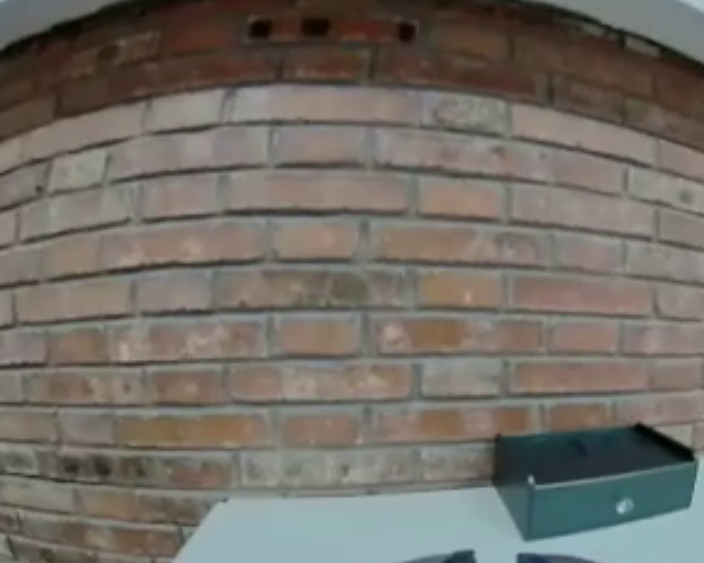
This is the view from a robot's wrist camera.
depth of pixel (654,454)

It's roughly 32.3 cm from the lens.

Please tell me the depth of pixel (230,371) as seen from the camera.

Estimated at 49.3 cm.

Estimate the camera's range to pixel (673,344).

42.0 cm or so.

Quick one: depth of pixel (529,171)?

Approximately 46.5 cm.

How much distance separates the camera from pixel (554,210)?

Around 45.8 cm.

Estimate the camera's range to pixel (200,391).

The depth is 49.7 cm.

